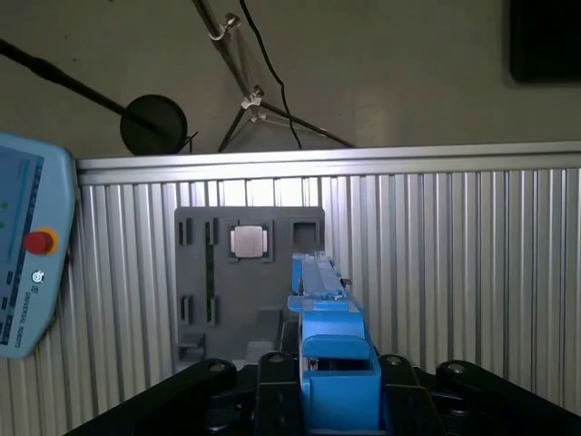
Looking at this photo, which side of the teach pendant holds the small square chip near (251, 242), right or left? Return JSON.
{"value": "right"}
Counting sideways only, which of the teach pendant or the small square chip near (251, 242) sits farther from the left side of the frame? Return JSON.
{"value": "the small square chip"}
